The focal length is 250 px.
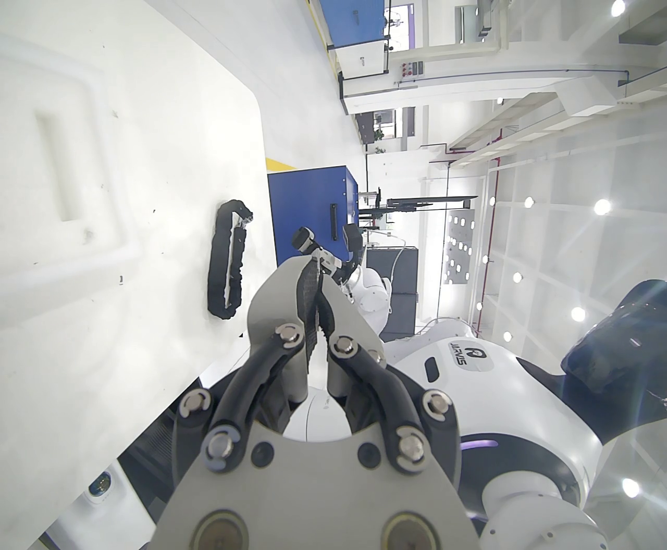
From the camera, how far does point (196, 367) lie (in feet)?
1.461

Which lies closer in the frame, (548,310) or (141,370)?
(141,370)

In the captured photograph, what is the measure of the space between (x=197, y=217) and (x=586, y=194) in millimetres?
6042

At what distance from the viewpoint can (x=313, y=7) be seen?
3.255m

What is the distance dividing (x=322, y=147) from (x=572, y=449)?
415.5cm

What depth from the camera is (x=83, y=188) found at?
260 millimetres

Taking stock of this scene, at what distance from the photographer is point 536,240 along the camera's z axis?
16.322ft

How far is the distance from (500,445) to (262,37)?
2953mm

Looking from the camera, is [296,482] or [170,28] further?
[170,28]

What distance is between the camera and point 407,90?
4.619 meters

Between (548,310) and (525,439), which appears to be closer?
(525,439)

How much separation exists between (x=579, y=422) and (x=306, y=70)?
4105 mm

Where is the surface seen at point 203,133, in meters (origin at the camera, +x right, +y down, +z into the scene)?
(-0.220, -0.278, 0.463)

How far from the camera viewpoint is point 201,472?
5.5 cm

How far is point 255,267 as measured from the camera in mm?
671

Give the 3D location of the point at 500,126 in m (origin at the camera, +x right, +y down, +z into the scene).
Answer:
(4.325, -3.630, 5.623)

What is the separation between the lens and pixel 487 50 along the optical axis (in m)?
3.972
